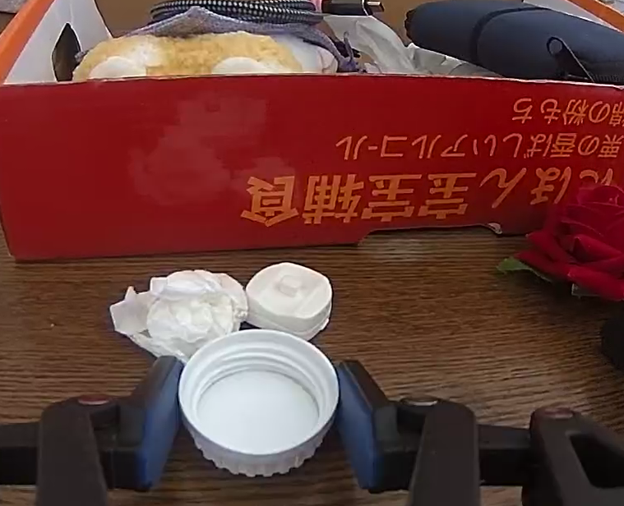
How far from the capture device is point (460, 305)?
211 millimetres

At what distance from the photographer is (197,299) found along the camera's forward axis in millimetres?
171

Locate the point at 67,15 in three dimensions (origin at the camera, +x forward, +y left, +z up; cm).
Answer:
(28.2, 12.5, 12.3)

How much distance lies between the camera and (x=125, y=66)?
22.5 centimetres

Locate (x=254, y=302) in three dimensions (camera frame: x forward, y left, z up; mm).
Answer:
(191, 18, -16)

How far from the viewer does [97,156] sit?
0.607ft

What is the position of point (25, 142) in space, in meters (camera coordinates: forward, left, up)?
(0.176, 0.089, 0.034)

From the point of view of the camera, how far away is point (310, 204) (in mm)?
214

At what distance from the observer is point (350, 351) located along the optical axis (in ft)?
0.62

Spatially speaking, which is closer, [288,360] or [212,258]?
[288,360]

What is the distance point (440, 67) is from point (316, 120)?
5.46 inches

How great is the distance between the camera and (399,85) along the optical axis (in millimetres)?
189

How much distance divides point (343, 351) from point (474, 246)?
8.1 centimetres

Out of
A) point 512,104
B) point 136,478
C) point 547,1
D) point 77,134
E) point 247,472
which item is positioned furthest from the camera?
point 547,1

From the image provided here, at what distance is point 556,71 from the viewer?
0.22m

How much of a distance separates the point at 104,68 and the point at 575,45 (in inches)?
7.35

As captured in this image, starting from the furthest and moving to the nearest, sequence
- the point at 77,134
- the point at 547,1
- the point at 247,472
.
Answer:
the point at 547,1 > the point at 77,134 > the point at 247,472

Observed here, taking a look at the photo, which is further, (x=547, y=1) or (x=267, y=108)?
(x=547, y=1)

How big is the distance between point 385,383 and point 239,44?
140 mm

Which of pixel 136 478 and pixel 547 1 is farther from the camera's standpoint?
pixel 547 1

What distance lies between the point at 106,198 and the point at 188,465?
94 mm

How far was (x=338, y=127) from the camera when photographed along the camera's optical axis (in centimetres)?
19.5

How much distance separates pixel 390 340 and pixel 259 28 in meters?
0.15
